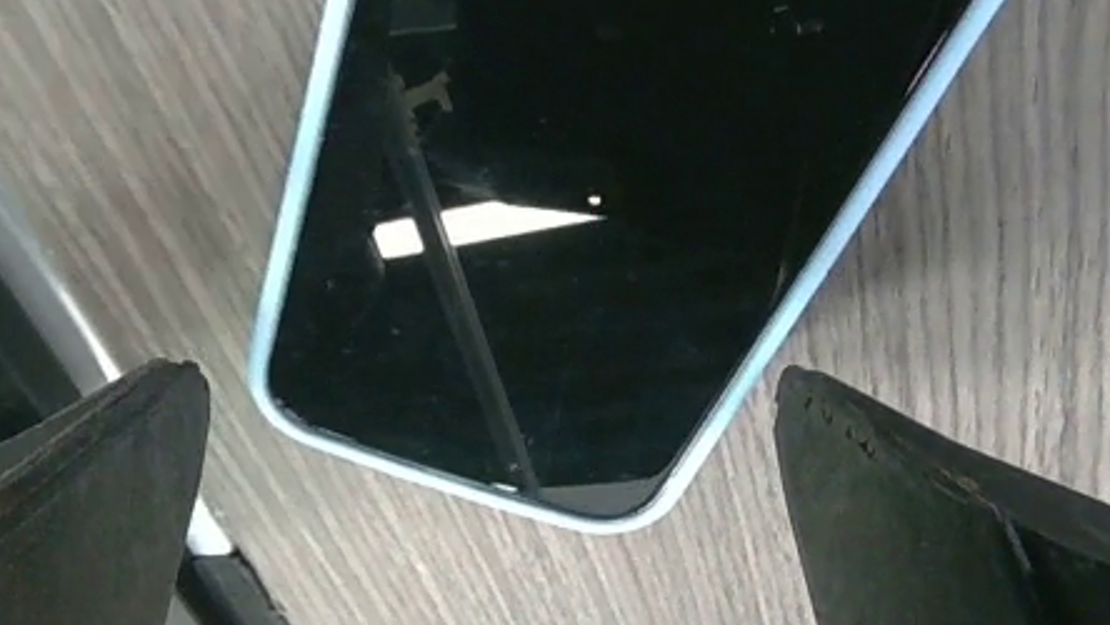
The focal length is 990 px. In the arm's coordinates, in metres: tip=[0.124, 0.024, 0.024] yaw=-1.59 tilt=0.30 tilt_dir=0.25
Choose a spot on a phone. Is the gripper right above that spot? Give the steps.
Phone: at (681, 43)
Spot straight below the gripper: (493, 347)
Offset right in the image ≈ 0.024 m
Offset up in the image ≈ 0.051 m
Image right, in the arm's axes = (cos(yaw), sin(yaw)) = (cos(-1.59), sin(-1.59)) = (-0.019, -1.000)
Image up, in the arm's axes = (-sin(yaw), cos(yaw)) = (1.000, -0.019)
Move = offset right × image right + offset up × image up = 0.024 × (-0.019, -1.000) + 0.051 × (1.000, -0.019) = (0.051, -0.025) m
Goal = tip + move = (0.124, 0.024) + (0.051, -0.025) = (0.175, -0.001) m
Distance to move = √(0.051² + (-0.025)²) = 0.057 m
Lined up (within 0.02 m)? 0.057 ≥ 0.02, so no
